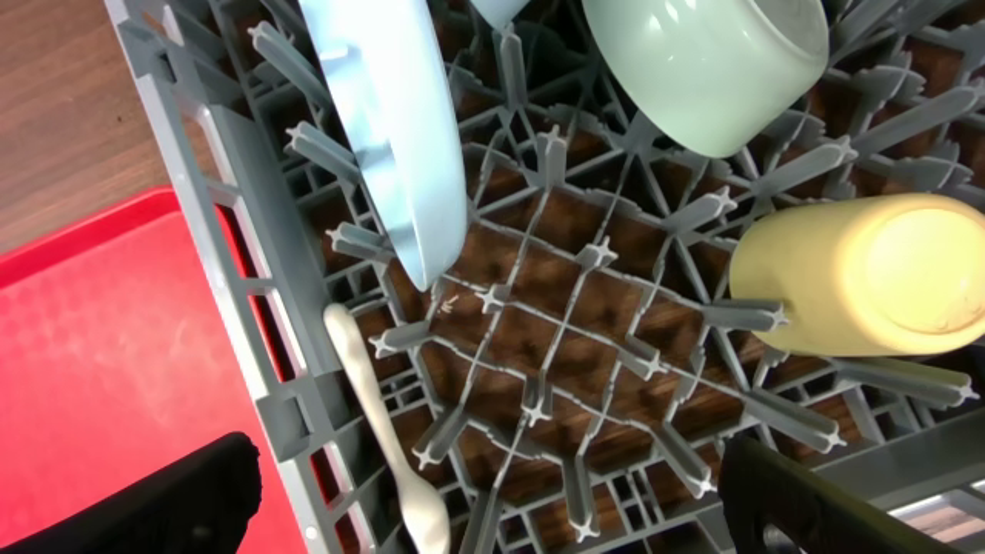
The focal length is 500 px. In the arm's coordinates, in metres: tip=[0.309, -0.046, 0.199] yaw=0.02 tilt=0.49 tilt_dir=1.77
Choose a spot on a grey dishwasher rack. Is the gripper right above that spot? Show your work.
Grey dishwasher rack: at (530, 308)
Spot straight below the gripper: (522, 351)
Offset right in the picture ~ 0.005 m
Offset up in the picture ~ 0.027 m
Picture right, in the arm's axes = (cos(yaw), sin(yaw)) = (cos(0.02), sin(0.02)) = (1.000, 0.020)
Picture up, in the arm's axes = (-sin(yaw), cos(yaw)) = (-0.020, 1.000)
Move = offset right * picture right + offset up * picture up = 0.005 * (1.000, 0.020) + 0.027 * (-0.020, 1.000) = (0.004, 0.027) m
New position = tip + move = (0.309, -0.046) + (0.004, 0.027) = (0.313, -0.019) m
Length of the move = sqrt(0.004**2 + 0.027**2) = 0.027 m
Lined up (within 0.02 m)? 0.027 >= 0.02, so no
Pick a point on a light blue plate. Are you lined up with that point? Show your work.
Light blue plate: at (391, 125)
Spot straight below the gripper: (522, 351)
Offset right in the picture ~ -0.029 m
Offset up in the picture ~ 0.075 m
Picture right, in the arm's axes = (cos(yaw), sin(yaw)) = (cos(0.02), sin(0.02)) = (1.000, 0.020)
Picture up, in the arm's axes = (-sin(yaw), cos(yaw)) = (-0.020, 1.000)
Move = offset right * picture right + offset up * picture up = -0.029 * (1.000, 0.020) + 0.075 * (-0.020, 1.000) = (-0.031, 0.074) m
New position = tip + move = (0.309, -0.046) + (-0.031, 0.074) = (0.278, 0.028) m
Length of the move = sqrt((-0.031)**2 + 0.074**2) = 0.080 m
Lined up (within 0.02 m)? 0.080 >= 0.02, so no
